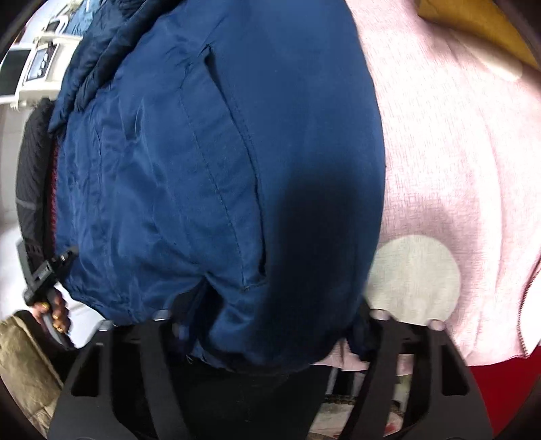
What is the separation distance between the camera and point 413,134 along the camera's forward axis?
81 mm

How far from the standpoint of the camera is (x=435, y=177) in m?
0.080

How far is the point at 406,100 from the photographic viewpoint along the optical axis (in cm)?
7.8

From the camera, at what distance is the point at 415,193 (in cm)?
8.7

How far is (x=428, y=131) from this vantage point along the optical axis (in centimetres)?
7.7

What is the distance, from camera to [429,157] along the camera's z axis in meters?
0.079

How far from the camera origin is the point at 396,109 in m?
0.082

